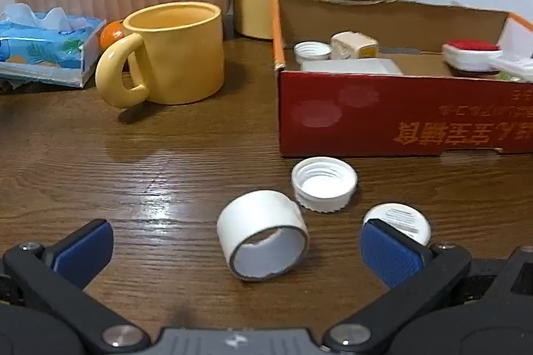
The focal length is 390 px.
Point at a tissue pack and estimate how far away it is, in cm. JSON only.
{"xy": [15, 50], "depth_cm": 37.2}
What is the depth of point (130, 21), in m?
0.361
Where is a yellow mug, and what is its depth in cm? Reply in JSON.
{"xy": [171, 43], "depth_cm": 32.8}
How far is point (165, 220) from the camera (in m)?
0.237
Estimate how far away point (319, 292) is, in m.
0.187
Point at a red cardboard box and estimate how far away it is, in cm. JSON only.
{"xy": [422, 111], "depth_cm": 25.2}
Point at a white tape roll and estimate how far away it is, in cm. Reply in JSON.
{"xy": [249, 224], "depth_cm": 17.9}
